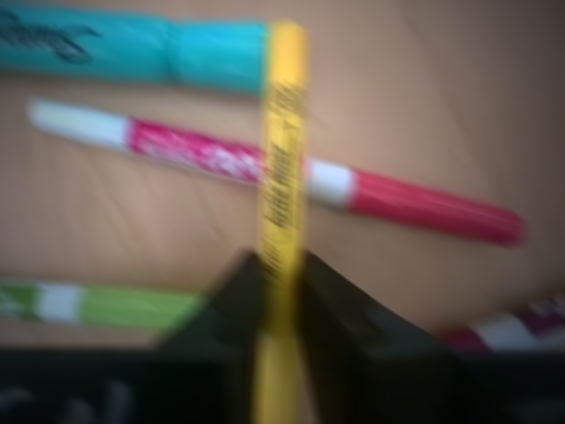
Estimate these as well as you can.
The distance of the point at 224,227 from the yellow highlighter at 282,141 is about 0.034 m.
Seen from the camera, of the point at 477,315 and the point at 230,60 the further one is the point at 477,315.
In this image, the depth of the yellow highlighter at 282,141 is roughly 0.090 m.
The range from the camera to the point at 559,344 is 0.116 m.
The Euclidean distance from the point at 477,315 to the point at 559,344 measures 0.024 m.
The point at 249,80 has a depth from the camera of 0.097 m.
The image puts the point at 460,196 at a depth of 0.113 m.
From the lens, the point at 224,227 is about 0.111 m away.
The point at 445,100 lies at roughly 0.112 m from the camera.
